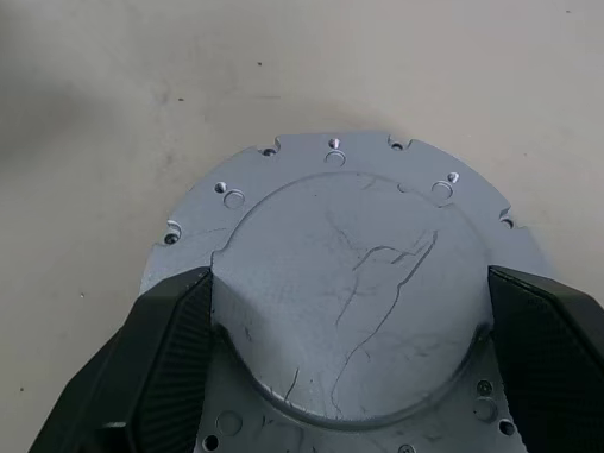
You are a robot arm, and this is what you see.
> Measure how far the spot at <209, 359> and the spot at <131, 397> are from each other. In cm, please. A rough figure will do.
Somewhere around 3 cm.
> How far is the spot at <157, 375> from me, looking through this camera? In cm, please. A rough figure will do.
6 cm from the camera.
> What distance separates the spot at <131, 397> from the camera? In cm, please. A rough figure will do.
Approximately 6 cm.
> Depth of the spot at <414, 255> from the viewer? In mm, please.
The spot at <414, 255> sits about 98 mm away.
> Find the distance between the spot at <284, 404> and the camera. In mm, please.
The depth is 85 mm.
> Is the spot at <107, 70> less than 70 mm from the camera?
no
